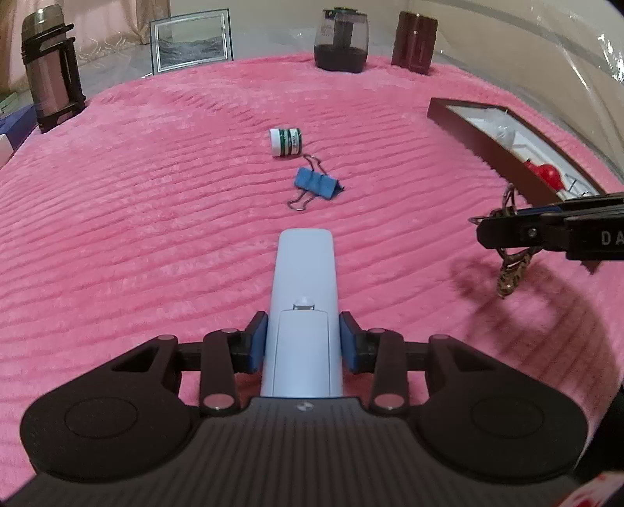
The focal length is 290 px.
> Judging from the image, how far is the blue binder clip seen at (318, 183) from the surface at (174, 21)? It may not be in the frame, in which case answer None.
69.1 cm
> Is the surface at (486, 204) further back in the scene than the pink blanket seen at (156, 234)? It may not be in the frame, in which case answer None.
yes
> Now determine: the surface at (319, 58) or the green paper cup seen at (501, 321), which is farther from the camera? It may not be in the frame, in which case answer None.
None
> Point to a pale remote. It may not be in the frame, in which case answer None.
(304, 296)
